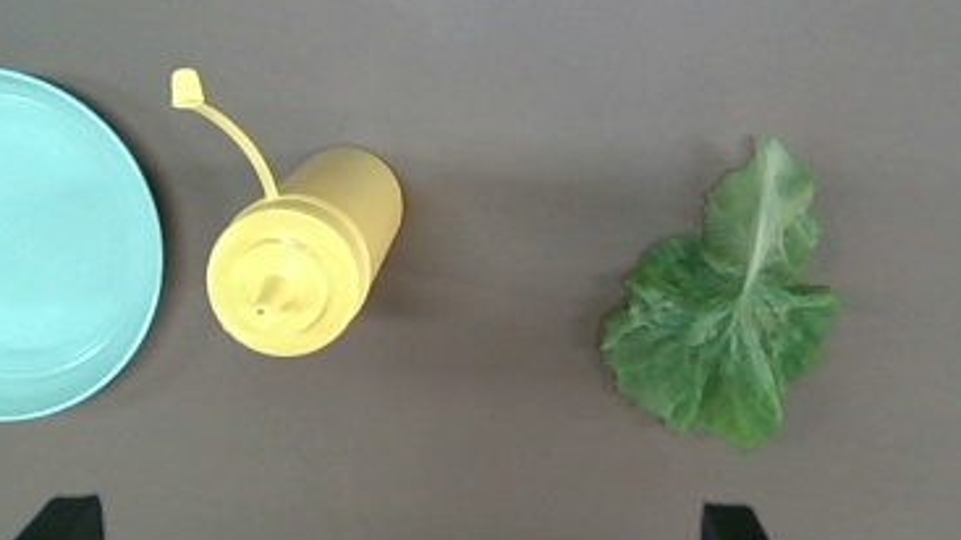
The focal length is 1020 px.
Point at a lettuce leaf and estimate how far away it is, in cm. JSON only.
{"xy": [724, 313], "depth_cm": 54.5}
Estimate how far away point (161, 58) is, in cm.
55.5
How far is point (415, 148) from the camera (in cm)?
55.7
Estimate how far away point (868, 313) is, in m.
0.561
